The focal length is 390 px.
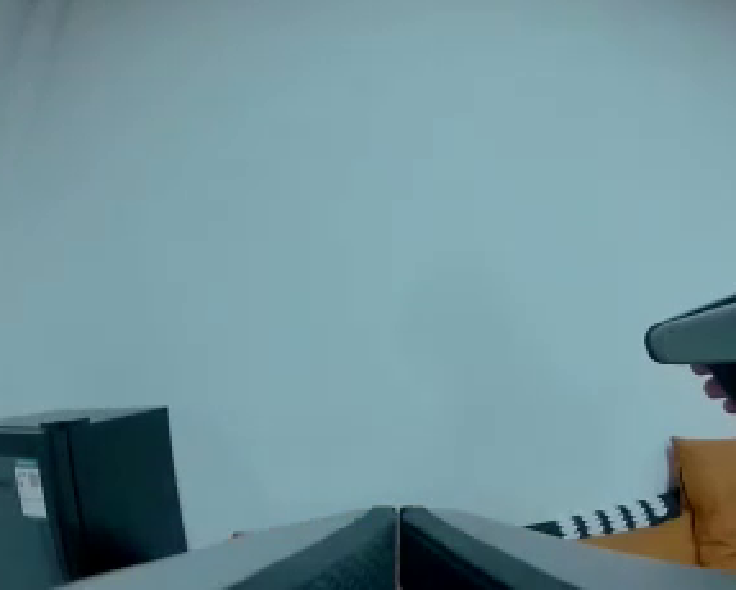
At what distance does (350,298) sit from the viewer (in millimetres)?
920

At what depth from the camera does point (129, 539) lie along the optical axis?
2.086 ft

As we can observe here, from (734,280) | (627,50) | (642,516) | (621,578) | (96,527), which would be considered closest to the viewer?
(621,578)

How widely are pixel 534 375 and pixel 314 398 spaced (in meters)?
0.532

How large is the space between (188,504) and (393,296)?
74.5 cm

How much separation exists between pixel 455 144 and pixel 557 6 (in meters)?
0.682

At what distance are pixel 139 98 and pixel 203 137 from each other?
0.972ft

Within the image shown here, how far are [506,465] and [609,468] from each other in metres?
0.280

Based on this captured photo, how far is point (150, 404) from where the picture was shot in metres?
0.906

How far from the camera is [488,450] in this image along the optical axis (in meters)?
0.846

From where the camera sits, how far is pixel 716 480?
2.205 ft

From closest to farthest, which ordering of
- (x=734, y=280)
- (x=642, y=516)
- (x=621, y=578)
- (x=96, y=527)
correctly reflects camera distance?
(x=621, y=578), (x=96, y=527), (x=642, y=516), (x=734, y=280)

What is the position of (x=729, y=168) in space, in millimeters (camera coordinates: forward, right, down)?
(916, 1134, -427)

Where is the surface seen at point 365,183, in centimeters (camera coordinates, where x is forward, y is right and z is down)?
(96.3, -0.8, -28.3)

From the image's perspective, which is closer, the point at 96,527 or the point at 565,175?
the point at 96,527

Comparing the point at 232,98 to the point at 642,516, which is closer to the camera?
the point at 642,516

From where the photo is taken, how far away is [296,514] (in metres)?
0.849

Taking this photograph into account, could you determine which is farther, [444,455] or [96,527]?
[444,455]

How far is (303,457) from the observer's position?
0.869m

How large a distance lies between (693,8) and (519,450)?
1740 millimetres

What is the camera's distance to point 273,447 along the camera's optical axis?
0.877 metres

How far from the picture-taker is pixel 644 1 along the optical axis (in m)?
1.023

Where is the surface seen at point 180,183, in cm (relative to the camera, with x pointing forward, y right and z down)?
(99.0, -50.8, -30.6)
